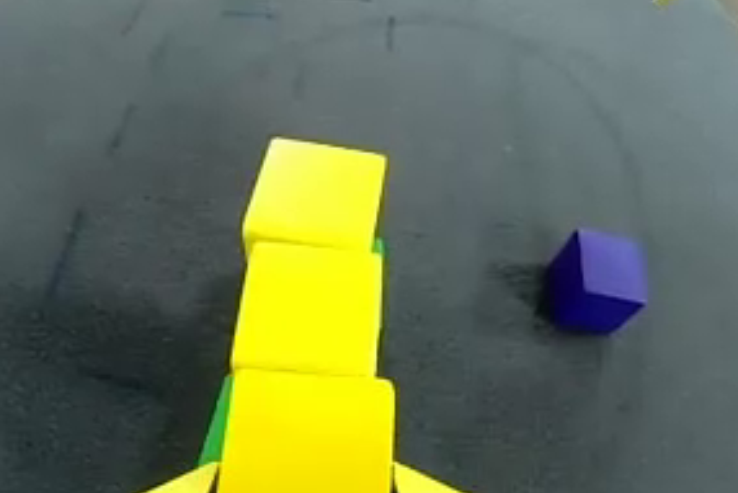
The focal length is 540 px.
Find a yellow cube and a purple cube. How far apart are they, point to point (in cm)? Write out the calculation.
Yellow cube: at (308, 440), depth ≈ 9.6 cm
Purple cube: at (594, 280), depth ≈ 19.0 cm
Difference in the image plane ≈ 11.6 cm
Depth difference = 19.0 - 9.6 = 9.4 cm
Total distance = sqrt(difference in the image plane^2 + depth difference^2) = sqrt(11.6^2 + 9.4^2) = 14.9 cm
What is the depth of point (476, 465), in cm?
18.4
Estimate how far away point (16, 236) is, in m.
0.231
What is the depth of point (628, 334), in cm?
21.1
